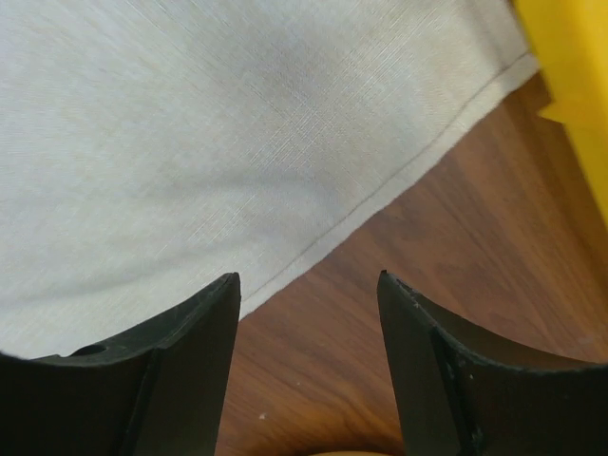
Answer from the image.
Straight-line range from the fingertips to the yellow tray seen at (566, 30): 117 mm.
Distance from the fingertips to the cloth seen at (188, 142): 84 mm.
